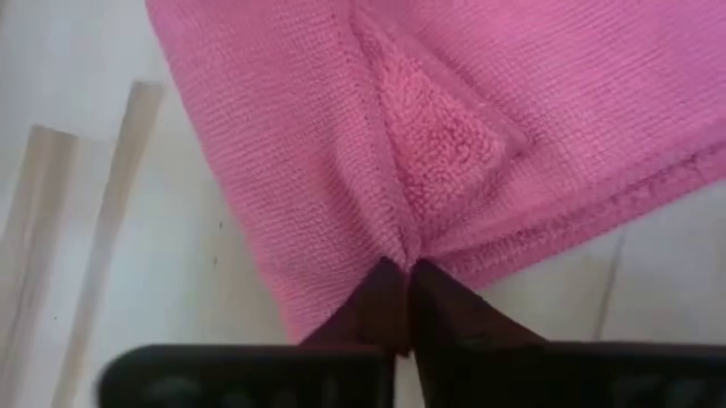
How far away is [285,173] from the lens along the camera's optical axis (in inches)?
4.18

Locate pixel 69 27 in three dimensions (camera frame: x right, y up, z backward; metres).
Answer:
(-0.120, 0.073, -0.149)

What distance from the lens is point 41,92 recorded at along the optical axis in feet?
0.491

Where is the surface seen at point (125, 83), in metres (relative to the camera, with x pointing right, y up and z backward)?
(-0.092, 0.048, -0.142)

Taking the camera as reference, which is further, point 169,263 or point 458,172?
point 169,263

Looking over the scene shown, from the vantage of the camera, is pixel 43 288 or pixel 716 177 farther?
pixel 43 288

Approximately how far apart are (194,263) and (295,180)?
2.14 inches

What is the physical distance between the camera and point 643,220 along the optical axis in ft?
0.329

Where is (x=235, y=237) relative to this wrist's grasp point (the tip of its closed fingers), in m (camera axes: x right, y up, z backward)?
(-0.055, 0.008, -0.018)

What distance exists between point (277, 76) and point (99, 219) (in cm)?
9.3

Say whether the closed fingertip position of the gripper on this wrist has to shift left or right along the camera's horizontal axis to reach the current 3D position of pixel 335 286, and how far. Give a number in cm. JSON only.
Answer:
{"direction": "left", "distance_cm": 1.9}

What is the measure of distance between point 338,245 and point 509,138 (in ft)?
0.183

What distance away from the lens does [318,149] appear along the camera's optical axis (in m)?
0.107

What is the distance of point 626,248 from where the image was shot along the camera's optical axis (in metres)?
0.101

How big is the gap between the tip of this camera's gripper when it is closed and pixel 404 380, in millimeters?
35

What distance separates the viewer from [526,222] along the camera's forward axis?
101mm

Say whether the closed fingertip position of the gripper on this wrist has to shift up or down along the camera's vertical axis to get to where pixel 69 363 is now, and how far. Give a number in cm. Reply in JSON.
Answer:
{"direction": "down", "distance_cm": 4.1}

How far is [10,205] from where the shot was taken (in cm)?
14.8

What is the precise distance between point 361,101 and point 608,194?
0.072m

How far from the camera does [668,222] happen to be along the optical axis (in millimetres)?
99

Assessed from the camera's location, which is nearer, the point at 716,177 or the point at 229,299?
the point at 716,177

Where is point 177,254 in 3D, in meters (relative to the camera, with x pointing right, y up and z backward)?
(-0.067, -0.017, -0.131)

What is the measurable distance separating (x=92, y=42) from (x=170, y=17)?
0.063m

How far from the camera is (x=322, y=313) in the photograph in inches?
4.27
